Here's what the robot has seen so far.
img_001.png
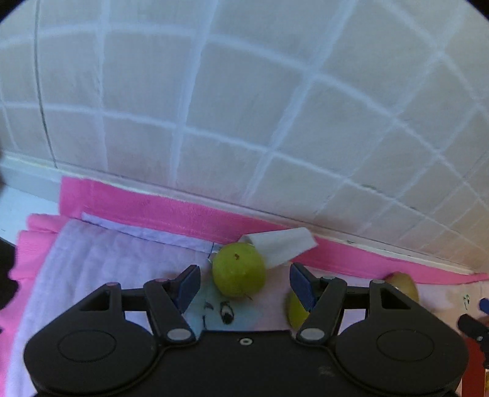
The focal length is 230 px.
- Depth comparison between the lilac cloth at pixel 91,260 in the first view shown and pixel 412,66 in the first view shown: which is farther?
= lilac cloth at pixel 91,260 in the first view shown
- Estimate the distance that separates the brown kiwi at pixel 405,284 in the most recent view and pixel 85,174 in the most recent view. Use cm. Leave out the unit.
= 39.5
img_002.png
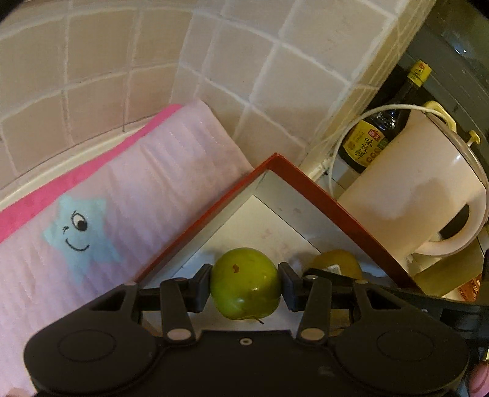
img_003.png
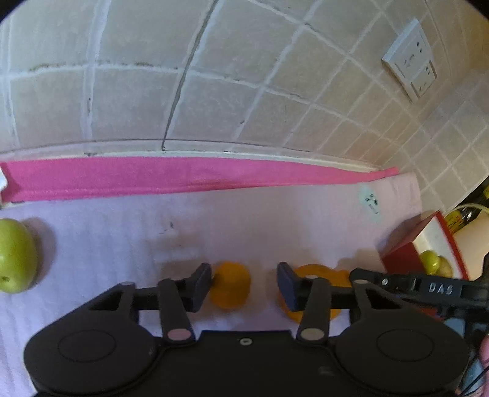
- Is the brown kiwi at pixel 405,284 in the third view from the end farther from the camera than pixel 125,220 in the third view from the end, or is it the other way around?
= brown kiwi at pixel 405,284 in the third view from the end
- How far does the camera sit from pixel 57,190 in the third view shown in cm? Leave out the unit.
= 13.9
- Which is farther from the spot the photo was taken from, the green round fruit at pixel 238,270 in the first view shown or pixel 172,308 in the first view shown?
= green round fruit at pixel 238,270 in the first view shown
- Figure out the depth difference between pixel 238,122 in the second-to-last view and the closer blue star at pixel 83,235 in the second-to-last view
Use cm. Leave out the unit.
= 7.0
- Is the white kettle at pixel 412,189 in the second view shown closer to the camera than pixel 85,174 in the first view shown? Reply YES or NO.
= NO
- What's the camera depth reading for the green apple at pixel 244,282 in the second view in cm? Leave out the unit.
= 12.4
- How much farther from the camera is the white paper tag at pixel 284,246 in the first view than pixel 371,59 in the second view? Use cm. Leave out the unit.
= 8.4
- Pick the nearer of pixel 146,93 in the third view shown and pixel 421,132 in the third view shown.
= pixel 146,93 in the third view shown
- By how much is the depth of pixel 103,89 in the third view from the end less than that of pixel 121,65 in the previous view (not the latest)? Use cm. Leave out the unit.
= 4.2
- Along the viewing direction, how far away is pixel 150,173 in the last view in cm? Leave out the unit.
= 18.6
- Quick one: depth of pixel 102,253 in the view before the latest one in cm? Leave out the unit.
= 16.8
